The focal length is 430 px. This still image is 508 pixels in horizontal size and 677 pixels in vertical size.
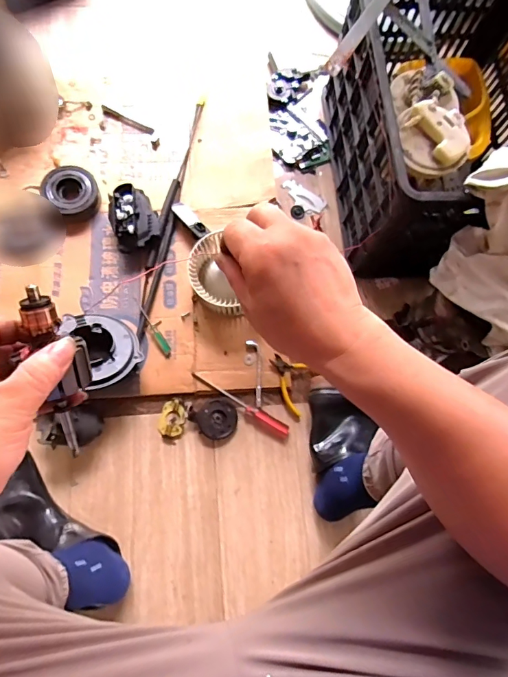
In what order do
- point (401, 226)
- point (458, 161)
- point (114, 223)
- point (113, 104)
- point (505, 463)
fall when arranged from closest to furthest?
point (505, 463), point (458, 161), point (401, 226), point (114, 223), point (113, 104)

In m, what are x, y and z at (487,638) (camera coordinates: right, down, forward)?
(0.180, 0.232, 0.332)

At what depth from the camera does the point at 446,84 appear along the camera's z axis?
702 millimetres

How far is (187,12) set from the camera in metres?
1.05

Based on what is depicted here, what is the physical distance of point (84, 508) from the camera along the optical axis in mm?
715

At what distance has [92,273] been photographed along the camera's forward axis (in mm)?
824

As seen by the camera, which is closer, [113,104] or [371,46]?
[371,46]

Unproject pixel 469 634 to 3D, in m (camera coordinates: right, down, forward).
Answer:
(0.169, 0.231, 0.336)

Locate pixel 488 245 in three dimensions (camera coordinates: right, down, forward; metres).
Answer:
(0.344, -0.137, 0.632)

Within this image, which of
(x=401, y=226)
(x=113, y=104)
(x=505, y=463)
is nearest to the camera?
(x=505, y=463)

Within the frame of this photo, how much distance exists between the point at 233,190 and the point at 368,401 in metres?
0.69

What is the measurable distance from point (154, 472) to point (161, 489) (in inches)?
1.21

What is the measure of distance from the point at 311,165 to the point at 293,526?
28.63 inches

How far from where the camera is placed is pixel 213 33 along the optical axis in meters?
1.03

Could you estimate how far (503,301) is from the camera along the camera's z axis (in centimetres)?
63.1

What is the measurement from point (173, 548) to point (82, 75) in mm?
991

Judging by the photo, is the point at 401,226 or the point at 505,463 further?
the point at 401,226

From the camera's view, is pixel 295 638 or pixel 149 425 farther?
pixel 149 425

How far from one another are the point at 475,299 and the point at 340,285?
0.44 metres

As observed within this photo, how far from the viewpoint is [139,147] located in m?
0.91

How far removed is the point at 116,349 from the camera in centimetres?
73.0

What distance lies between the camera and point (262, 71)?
971mm

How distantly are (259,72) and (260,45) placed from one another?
93 mm
